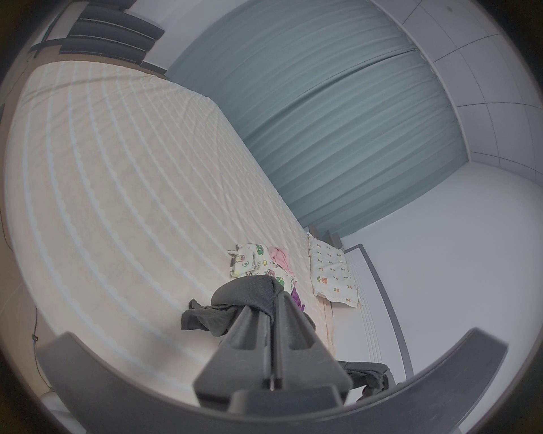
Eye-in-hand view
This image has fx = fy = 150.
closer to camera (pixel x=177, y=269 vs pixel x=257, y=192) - Pixel x=177, y=269
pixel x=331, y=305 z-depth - 40 inches
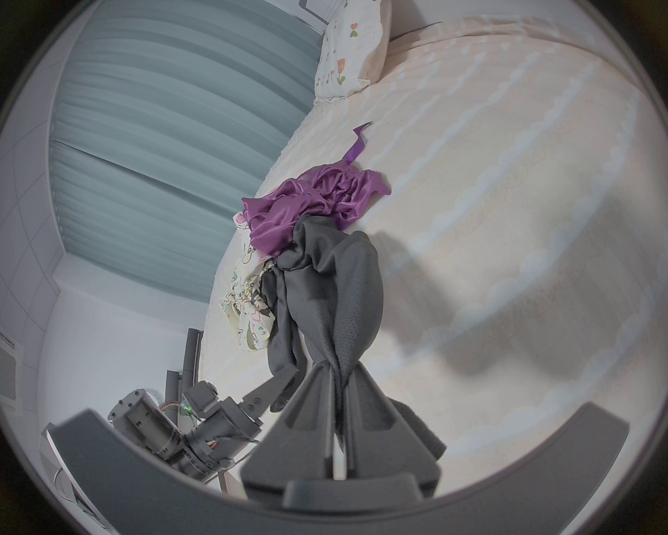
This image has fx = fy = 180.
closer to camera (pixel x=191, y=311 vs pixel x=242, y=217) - Pixel x=242, y=217
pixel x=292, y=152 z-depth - 27 inches
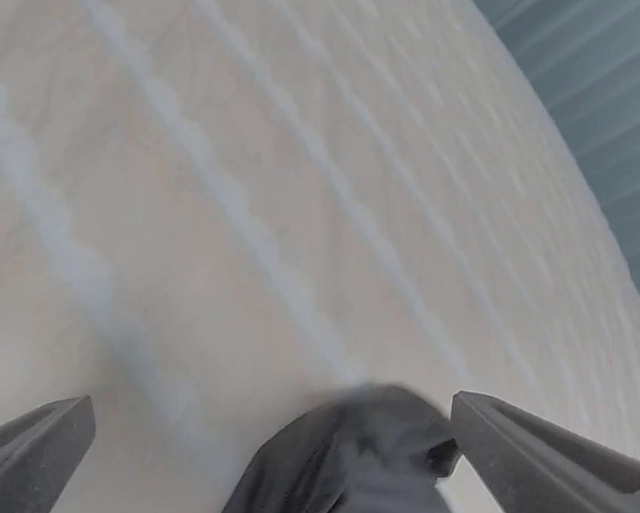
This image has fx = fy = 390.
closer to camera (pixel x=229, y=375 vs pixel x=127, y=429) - Pixel x=127, y=429
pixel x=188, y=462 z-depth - 5 inches
